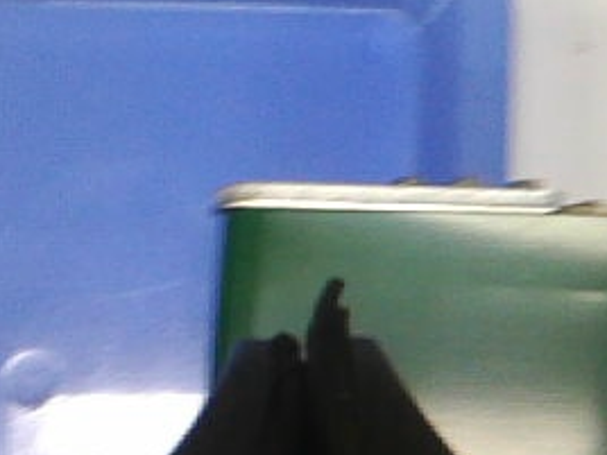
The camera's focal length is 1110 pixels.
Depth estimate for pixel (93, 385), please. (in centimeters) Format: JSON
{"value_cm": 31.9}
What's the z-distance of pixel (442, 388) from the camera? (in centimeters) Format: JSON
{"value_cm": 25.2}
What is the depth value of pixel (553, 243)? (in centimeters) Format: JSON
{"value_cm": 25.6}
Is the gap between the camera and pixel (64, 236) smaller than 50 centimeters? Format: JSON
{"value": true}
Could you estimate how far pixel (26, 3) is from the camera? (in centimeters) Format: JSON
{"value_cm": 33.7}
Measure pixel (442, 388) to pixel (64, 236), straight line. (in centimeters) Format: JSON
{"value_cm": 13.0}
